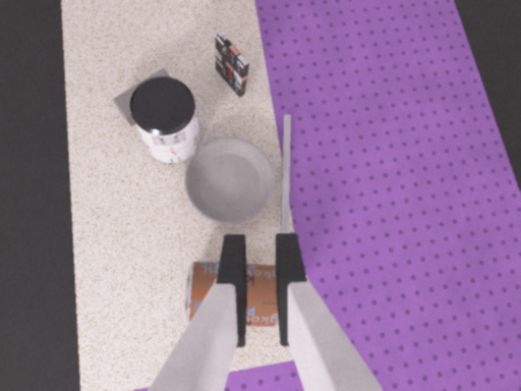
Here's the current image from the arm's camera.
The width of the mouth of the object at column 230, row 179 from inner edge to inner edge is 0.117 m.
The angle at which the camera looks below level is 75 degrees.
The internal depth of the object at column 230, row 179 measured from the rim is 0.019 m.
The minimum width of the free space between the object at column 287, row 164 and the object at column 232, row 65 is 0.066 m.
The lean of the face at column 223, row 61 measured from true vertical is 0 degrees.
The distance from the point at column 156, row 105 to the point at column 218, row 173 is 0.137 m.
